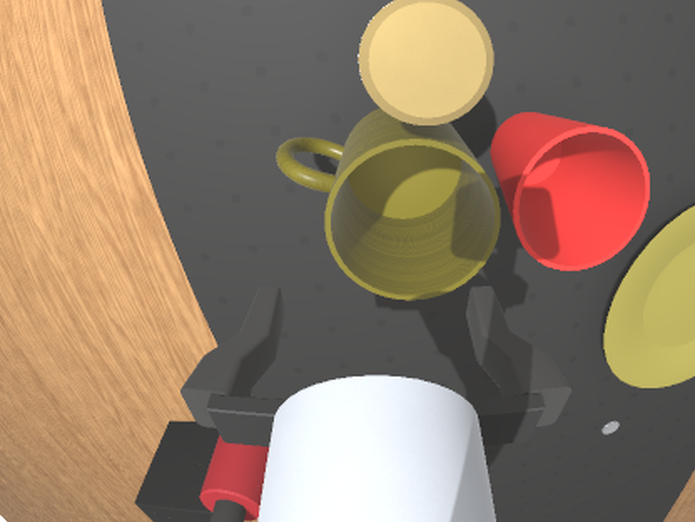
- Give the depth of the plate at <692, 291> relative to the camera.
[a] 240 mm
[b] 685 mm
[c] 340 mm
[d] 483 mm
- [c]
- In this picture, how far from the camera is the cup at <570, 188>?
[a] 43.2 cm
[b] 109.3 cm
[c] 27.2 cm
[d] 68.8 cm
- [c]
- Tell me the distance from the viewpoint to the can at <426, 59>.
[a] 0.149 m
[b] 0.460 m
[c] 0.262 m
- [a]
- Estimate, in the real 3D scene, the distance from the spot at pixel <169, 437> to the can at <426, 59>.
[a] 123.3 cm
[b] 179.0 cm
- [b]
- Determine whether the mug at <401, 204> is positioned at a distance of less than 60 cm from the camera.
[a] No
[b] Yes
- [b]
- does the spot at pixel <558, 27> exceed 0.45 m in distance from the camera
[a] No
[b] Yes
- [a]
